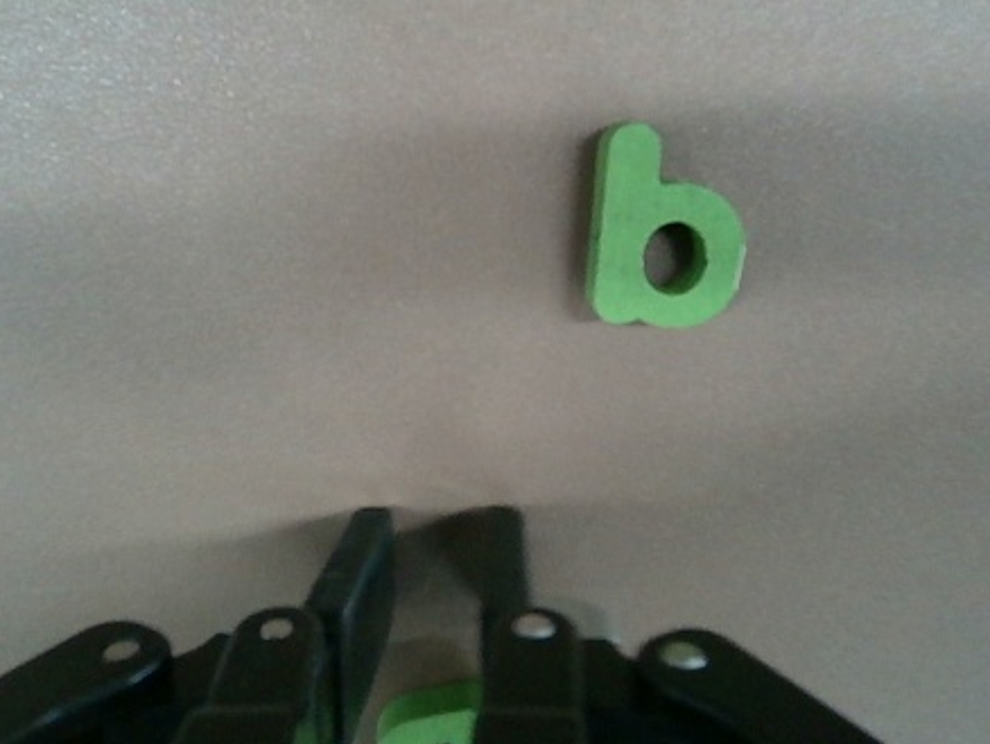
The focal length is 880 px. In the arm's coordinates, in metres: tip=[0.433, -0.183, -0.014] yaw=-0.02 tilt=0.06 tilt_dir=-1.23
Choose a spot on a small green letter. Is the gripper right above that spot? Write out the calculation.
Small green letter: at (636, 202)
Where the gripper would land: (429, 594)
Error right in the image: about 0.036 m
Error up in the image: about 0.074 m
Image right, in the arm's axes = (cos(yaw), sin(yaw)) = (cos(-0.02), sin(-0.02)) = (1.000, -0.020)
Image up, in the arm's axes = (-sin(yaw), cos(yaw)) = (0.020, 1.000)
Move = error right * image right + error up * image up = 0.036 * (1.000, -0.020) + 0.074 * (0.020, 1.000) = (0.037, 0.073) m
New position = tip + move = (0.433, -0.183) + (0.037, 0.073) = (0.470, -0.110) m
Length of the move = sqrt(0.037^2 + 0.073^2) = 0.082 m
Lined up (within 0.02 m)? 0.082 >= 0.02, so no
